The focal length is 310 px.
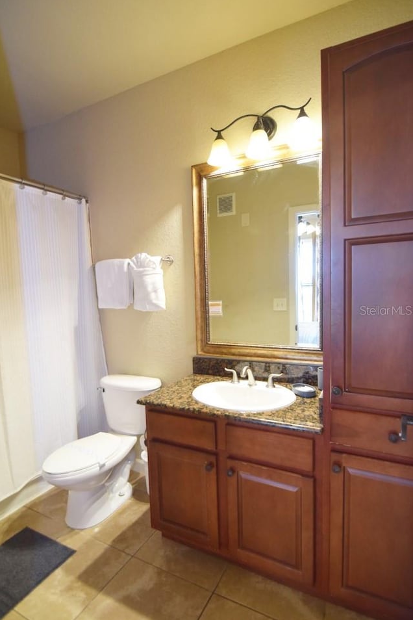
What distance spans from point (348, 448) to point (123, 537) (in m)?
1.36

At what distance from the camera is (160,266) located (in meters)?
2.01

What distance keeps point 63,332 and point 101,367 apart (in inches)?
15.1

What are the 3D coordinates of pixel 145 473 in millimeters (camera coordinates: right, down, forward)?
(-435, 1157, 2231)

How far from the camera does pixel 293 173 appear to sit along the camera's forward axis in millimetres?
1648

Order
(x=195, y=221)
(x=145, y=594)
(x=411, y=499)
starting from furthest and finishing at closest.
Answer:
1. (x=195, y=221)
2. (x=145, y=594)
3. (x=411, y=499)

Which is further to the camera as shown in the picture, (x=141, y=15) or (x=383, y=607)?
(x=141, y=15)

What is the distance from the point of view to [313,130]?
5.08ft

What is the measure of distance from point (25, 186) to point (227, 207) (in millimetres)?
1258

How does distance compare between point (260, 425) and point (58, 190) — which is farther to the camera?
point (58, 190)

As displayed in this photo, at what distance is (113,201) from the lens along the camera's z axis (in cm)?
222

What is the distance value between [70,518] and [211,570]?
0.88m

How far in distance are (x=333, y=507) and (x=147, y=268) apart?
1.54m

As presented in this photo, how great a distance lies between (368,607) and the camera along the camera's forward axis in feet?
3.92

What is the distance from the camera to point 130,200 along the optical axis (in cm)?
214

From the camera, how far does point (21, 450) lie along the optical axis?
1.98 m

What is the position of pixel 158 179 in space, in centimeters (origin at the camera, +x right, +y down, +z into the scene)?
(-31, -84, 202)

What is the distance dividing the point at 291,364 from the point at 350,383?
52cm

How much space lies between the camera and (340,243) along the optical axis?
1117mm

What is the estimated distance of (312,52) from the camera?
5.09 ft

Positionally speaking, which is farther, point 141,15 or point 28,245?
point 28,245

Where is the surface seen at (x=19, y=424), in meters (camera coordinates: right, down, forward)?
(-1.17, 0.71, 1.97)

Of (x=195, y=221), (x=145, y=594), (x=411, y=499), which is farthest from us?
(x=195, y=221)
